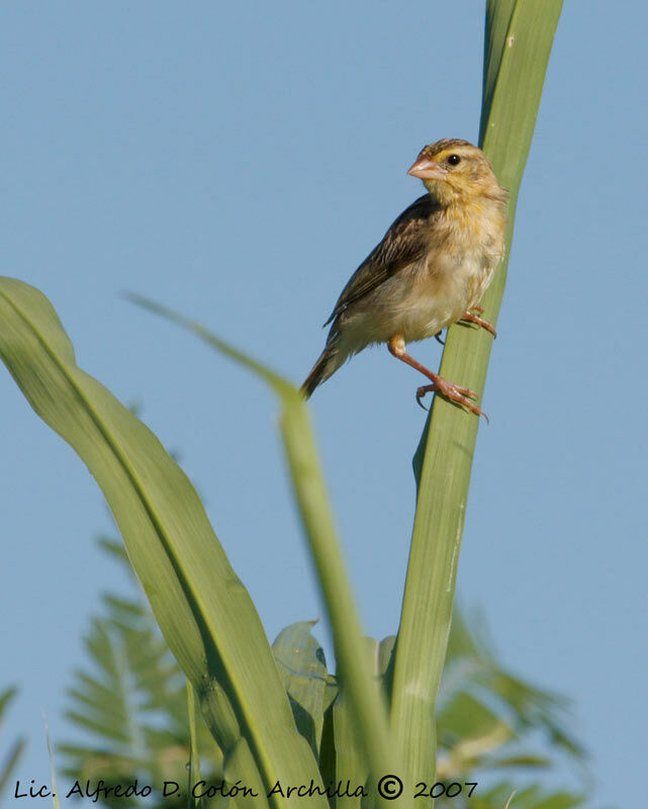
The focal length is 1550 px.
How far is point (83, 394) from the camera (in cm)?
29.7
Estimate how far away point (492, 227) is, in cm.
51.2
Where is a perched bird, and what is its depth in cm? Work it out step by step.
Location: (424, 268)
Edge pixels: (308, 395), (486, 159)
Span in the image = sqrt((486 - 308)**2 + (395 - 159)**2) = 296 px
True span ~ 10.0 cm
Distance from the camera = focal length * true span / span in the image = 1550 * 10.0 / 296 = 52.4 cm
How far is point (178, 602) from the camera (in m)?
0.291
